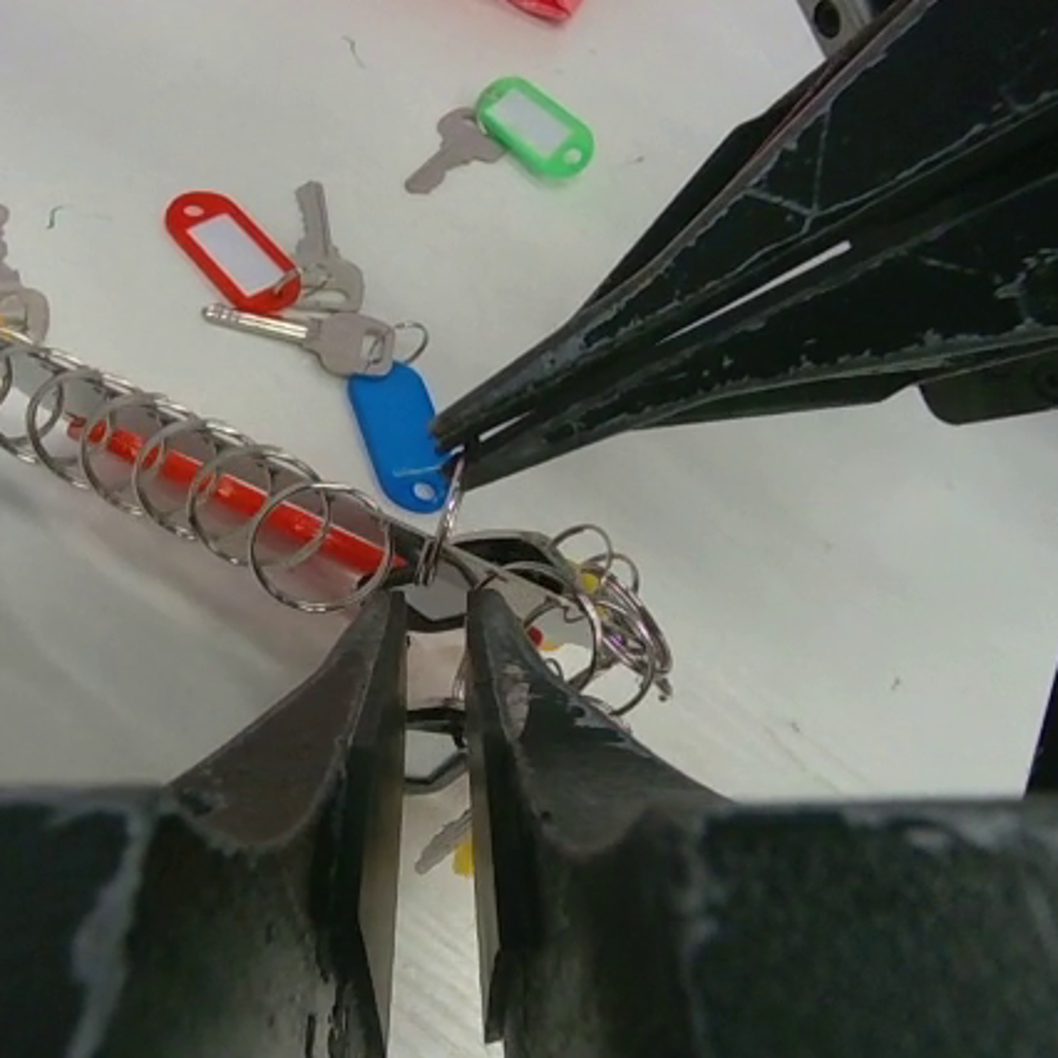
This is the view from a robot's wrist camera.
Sliding the blue-tagged key at (393, 406) over to the green tag would move it in the image in this vertical direction: up.
Moving the blue-tagged key at (393, 406) over to the green tag requires a horizontal shift in the frame to the right.
The horizontal direction the green tag must move in the image to reach the red-tagged key at (239, 257) is left.
